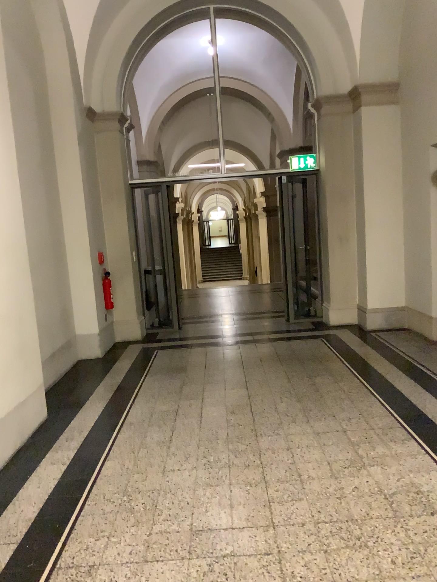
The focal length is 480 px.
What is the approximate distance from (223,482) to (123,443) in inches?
35.5

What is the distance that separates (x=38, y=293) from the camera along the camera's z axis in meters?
4.68

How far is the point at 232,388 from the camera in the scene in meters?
4.34

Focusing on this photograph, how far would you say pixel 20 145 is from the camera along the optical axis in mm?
3826

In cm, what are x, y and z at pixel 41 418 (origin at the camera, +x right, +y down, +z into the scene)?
(-141, 107, 387)

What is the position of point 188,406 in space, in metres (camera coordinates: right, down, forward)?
(-0.23, 1.00, 3.97)

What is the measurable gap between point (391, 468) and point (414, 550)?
0.71 metres

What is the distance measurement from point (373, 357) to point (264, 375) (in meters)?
1.18

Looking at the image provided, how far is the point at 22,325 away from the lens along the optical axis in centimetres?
360

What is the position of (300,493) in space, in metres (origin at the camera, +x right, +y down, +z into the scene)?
(0.45, 1.13, 2.62)

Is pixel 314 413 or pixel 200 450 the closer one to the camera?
pixel 200 450

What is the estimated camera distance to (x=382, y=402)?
3727 millimetres

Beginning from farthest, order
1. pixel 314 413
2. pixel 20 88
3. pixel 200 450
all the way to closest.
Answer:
pixel 20 88
pixel 314 413
pixel 200 450

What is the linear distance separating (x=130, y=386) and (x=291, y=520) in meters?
2.51

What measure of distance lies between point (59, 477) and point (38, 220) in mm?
2798

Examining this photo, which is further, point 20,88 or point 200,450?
point 20,88

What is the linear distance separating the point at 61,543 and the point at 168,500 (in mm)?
579

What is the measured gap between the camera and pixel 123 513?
8.30 ft

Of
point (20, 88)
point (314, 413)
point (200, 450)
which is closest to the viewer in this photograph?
point (200, 450)

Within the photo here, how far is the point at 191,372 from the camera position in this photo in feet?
16.0

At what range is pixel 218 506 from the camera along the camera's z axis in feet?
8.34

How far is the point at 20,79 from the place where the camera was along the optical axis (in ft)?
13.1
